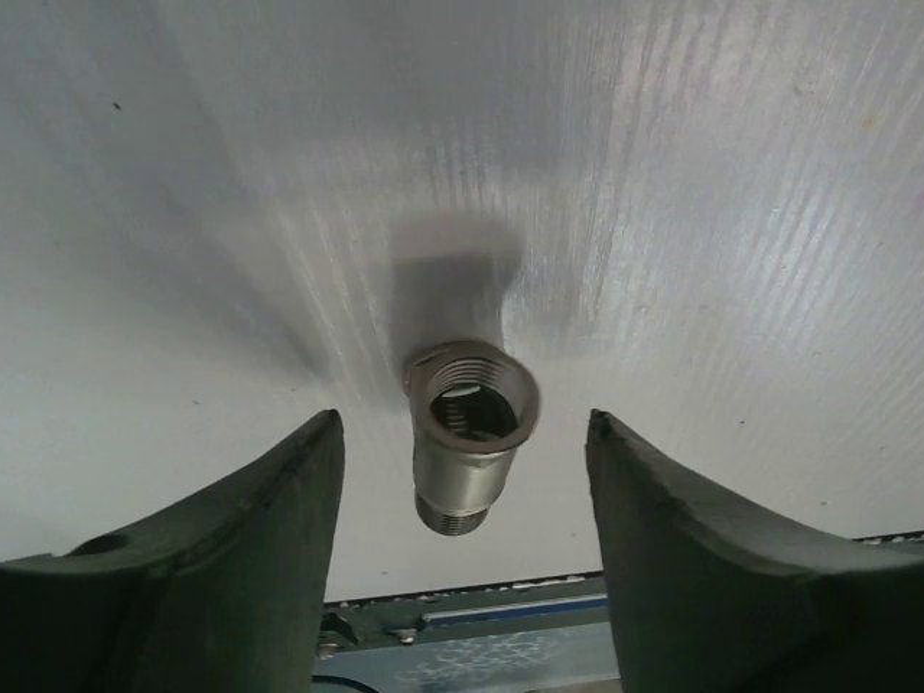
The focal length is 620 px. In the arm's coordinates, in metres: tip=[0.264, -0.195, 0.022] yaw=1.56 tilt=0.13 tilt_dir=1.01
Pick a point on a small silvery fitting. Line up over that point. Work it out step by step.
Small silvery fitting: pixel (471, 389)
Spot straight below the gripper: (466, 422)
Error right in the picture ≈ 0.001 m
Error up in the picture ≈ 0.013 m
Picture right, in the arm's axes = (cos(yaw), sin(yaw)) = (cos(1.56), sin(1.56)) = (0.011, 1.000)
Picture up, in the arm's axes = (-sin(yaw), cos(yaw)) = (-1.000, 0.011)
Move = error right × picture right + error up × picture up = 0.001 × (0.011, 1.000) + 0.013 × (-1.000, 0.011) = (-0.013, 0.001) m
New position = tip + move = (0.264, -0.195) + (-0.013, 0.001) = (0.251, -0.194) m
Distance to move = √((-0.013)² + 0.001²) = 0.013 m
Lined up before the move (within 0.02 m)? 0.013 < 0.02, so yes
